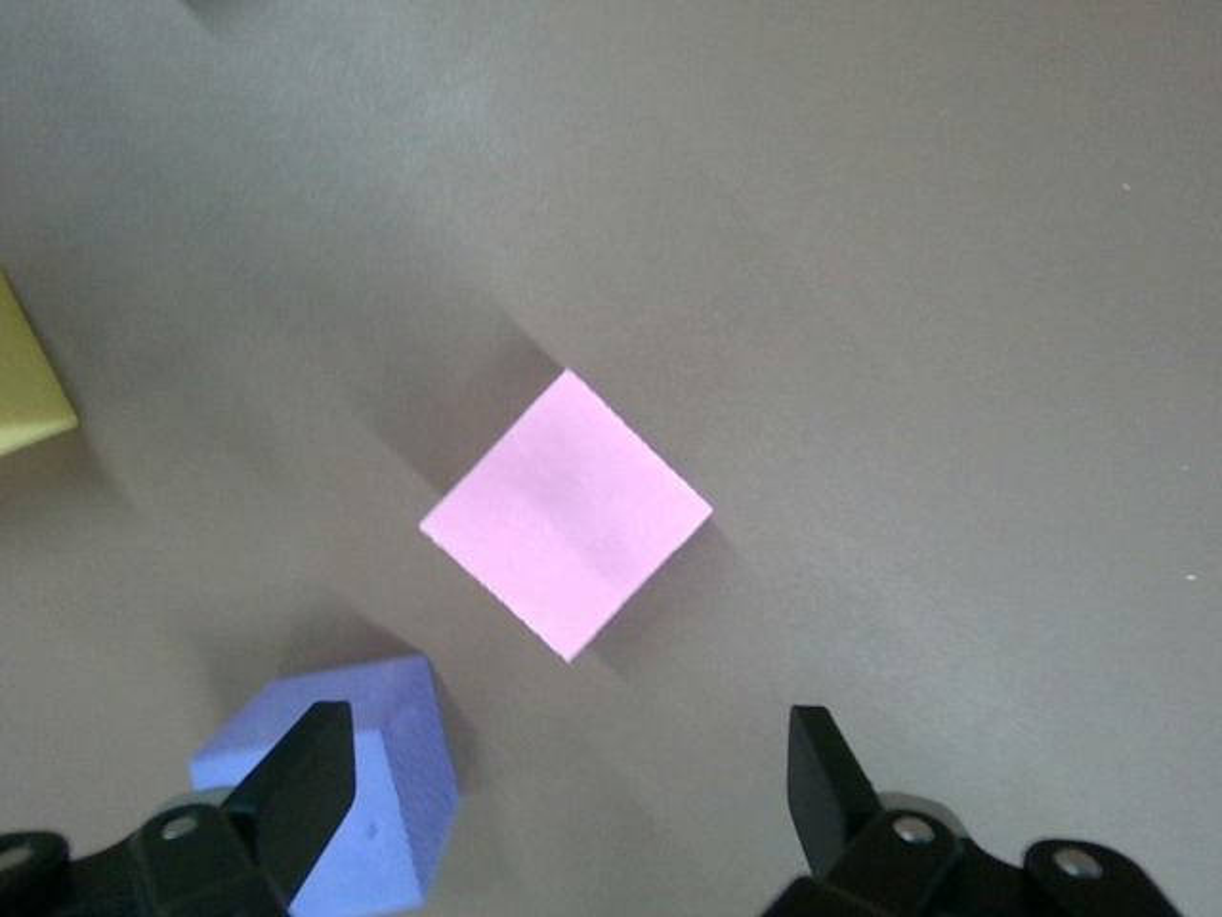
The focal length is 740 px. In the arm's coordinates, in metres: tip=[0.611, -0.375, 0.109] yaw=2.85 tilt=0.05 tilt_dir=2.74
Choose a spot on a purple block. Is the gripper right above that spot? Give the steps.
Purple block: at (379, 860)
Where the gripper would land: (573, 660)
Offset right in the picture ~ -0.061 m
Offset up in the picture ~ -0.062 m
Picture right, in the arm's axes = (cos(yaw), sin(yaw)) = (cos(2.85), sin(2.85)) = (-0.958, 0.287)
Picture up, in the arm's axes = (-sin(yaw), cos(yaw)) = (-0.287, -0.958)
Move = offset right * picture right + offset up * picture up = -0.061 * (-0.958, 0.287) + (-0.062) * (-0.287, -0.958) = (0.076, 0.042) m
New position = tip + move = (0.611, -0.375) + (0.076, 0.042) = (0.687, -0.333) m
Length of the move = sqrt(0.076**2 + 0.042**2) = 0.087 m
Lined up (within 0.02 m)? 0.087 >= 0.02, so no
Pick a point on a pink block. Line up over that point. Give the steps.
Pink block: at (566, 516)
Where the gripper would land: (573, 660)
Offset right in the picture ~ 0.000 m
Offset up in the picture ~ 0.043 m
Picture right, in the arm's axes = (cos(yaw), sin(yaw)) = (cos(2.85), sin(2.85)) = (-0.958, 0.287)
Picture up, in the arm's axes = (-sin(yaw), cos(yaw)) = (-0.287, -0.958)
Move = offset right * picture right + offset up * picture up = 0.000 * (-0.958, 0.287) + 0.043 * (-0.287, -0.958) = (-0.012, -0.041) m
New position = tip + move = (0.611, -0.375) + (-0.012, -0.041) = (0.599, -0.416) m
Length of the move = sqrt((-0.012)**2 + (-0.041)**2) = 0.043 m
Already lined up (within 0.02 m)? 0.043 >= 0.02, so no
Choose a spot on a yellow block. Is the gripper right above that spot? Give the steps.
Yellow block: at (35, 411)
Where the gripper would land: (573, 660)
Offset right in the picture ~ -0.180 m
Offset up in the picture ~ 0.077 m
Picture right, in the arm's axes = (cos(yaw), sin(yaw)) = (cos(2.85), sin(2.85)) = (-0.958, 0.287)
Picture up, in the arm's axes = (-sin(yaw), cos(yaw)) = (-0.287, -0.958)
Move = offset right * picture right + offset up * picture up = -0.180 * (-0.958, 0.287) + 0.077 * (-0.287, -0.958) = (0.150, -0.125) m
New position = tip + move = (0.611, -0.375) + (0.150, -0.125) = (0.761, -0.500) m
Length of the move = sqrt(0.150**2 + (-0.125)**2) = 0.195 m
Lined up (within 0.02 m)? 0.195 >= 0.02, so no
